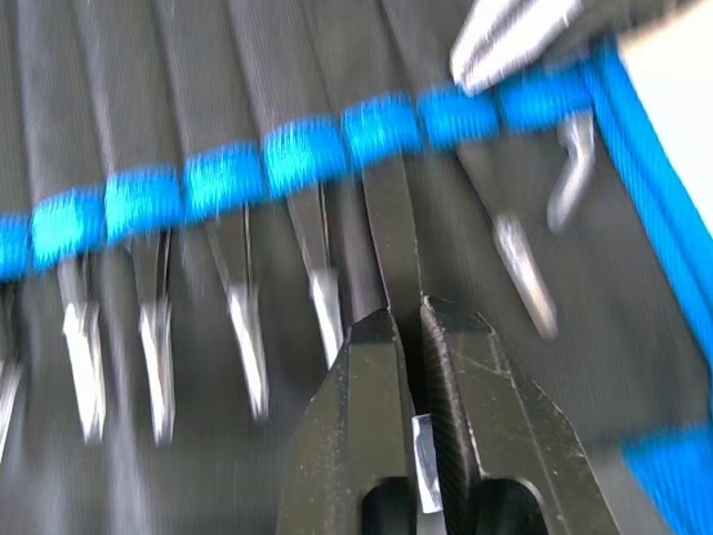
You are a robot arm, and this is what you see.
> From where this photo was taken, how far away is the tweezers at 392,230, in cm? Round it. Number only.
11
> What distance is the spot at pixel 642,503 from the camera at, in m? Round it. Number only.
0.10
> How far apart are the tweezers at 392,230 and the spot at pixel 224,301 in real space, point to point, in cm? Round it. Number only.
4
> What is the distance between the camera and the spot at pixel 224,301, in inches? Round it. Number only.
4
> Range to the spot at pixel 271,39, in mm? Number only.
124
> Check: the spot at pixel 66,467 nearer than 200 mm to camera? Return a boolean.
true
